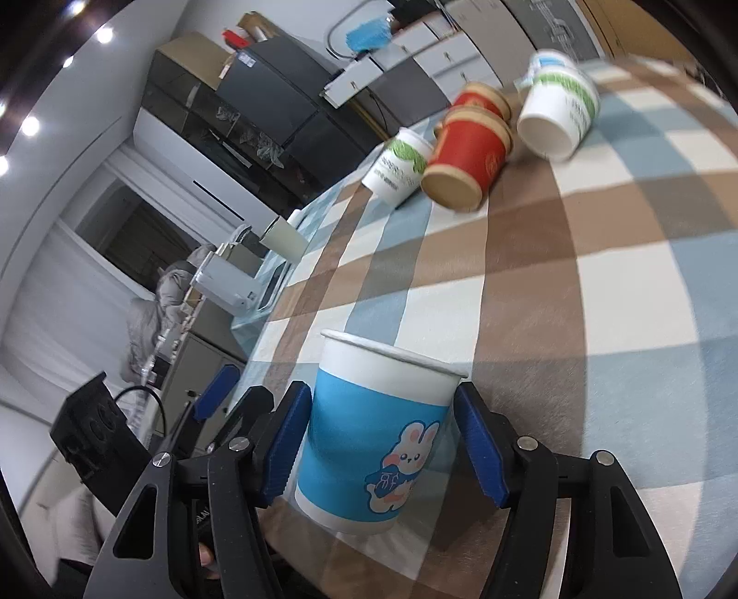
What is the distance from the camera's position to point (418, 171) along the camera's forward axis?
0.283 metres

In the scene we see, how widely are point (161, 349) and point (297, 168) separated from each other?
187.9 centimetres

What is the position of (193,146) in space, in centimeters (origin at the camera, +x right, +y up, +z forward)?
(-187.0, 171.3, 194.3)

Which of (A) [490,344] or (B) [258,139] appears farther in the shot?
(B) [258,139]

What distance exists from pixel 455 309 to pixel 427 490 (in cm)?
11.4

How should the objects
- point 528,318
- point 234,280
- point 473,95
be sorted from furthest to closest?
point 234,280 → point 473,95 → point 528,318

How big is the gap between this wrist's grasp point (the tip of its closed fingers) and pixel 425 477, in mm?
55

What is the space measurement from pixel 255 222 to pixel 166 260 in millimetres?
2237

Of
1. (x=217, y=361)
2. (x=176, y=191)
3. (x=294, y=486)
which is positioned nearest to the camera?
(x=294, y=486)

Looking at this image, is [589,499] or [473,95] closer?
[589,499]

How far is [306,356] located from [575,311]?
24.1 centimetres

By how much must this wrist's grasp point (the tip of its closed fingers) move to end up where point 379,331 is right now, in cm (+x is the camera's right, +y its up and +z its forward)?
(-0.3, 2.6, 9.6)

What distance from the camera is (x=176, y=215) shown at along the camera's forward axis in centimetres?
236.9

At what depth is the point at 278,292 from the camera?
739 mm

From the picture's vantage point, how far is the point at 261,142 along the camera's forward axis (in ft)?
6.283

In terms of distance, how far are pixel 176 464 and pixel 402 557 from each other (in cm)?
12.3

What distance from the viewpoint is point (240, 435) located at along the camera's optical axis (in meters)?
0.133

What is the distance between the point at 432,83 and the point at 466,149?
2015 millimetres

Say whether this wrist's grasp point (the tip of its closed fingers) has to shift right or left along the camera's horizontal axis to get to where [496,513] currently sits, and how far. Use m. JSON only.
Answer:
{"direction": "right", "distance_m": 0.051}

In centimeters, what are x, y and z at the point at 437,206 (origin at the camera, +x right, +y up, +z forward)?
(5.7, 11.5, 26.9)

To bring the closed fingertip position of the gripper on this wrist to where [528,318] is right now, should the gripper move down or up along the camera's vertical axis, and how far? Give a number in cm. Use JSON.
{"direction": "up", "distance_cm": 3.7}

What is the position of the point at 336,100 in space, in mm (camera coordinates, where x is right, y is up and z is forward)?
(-297, 1423, 1423)

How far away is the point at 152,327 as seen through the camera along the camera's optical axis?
57.24 inches

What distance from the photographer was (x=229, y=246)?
1.067m

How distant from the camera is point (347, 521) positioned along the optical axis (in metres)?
0.096

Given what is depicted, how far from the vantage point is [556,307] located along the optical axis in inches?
5.33

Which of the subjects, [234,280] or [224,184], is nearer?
[234,280]
